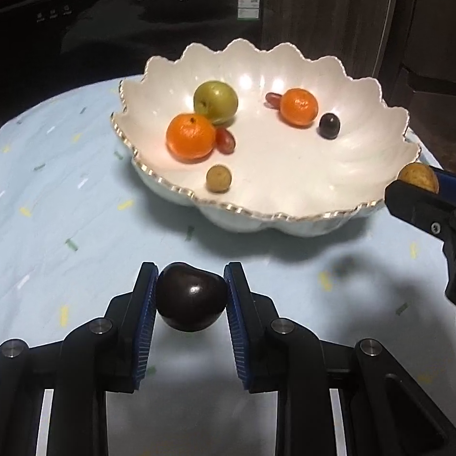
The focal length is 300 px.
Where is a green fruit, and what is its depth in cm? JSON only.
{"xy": [216, 102], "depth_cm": 28.9}
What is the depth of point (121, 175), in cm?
28.1
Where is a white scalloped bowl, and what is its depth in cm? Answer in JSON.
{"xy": [291, 201], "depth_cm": 24.0}
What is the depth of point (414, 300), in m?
0.174
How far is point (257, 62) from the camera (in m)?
0.347
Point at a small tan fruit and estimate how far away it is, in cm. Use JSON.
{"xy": [218, 177], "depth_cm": 24.1}
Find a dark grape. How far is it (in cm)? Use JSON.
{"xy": [329, 124], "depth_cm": 28.7}
